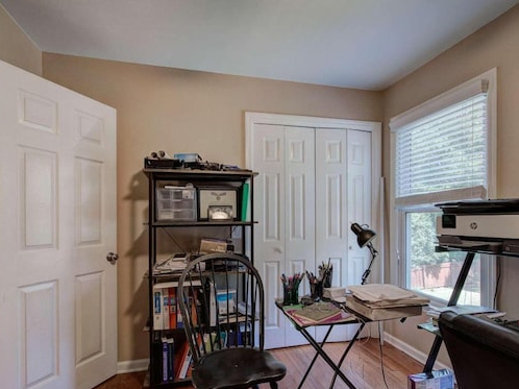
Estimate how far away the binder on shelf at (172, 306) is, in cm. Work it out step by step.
Edges: (172, 287), (173, 329)
Real size: about 29.5 cm
Size in pixels = sqrt((173 - 172)^2 + (329 - 287)^2) = 42 px
Focal length: about 290 px
Distance from the camera = focal length * real size / size in pixels = 290 * 29.5 / 42 = 203.7 cm
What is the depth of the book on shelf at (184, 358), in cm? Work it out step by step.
Edges: (187, 342), (182, 379)
Real size: about 27.8 cm
Size in pixels = sqrt((187 - 182)^2 + (379 - 342)^2) = 37 px
Distance from the camera = focal length * real size / size in pixels = 290 * 27.8 / 37 = 217.9 cm
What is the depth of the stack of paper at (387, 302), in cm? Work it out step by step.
Edges: (345, 302), (429, 302)
Real size: about 39.8 cm
Size in pixels = 429 - 345 = 84 px
Distance from the camera = focal length * real size / size in pixels = 290 * 39.8 / 84 = 137.4 cm
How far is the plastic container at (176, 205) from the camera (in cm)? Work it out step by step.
Edges: (156, 203), (196, 203)
Real size: about 29.8 cm
Size in pixels = 196 - 156 = 40 px
Distance from the camera = focal length * real size / size in pixels = 290 * 29.8 / 40 = 216.1 cm
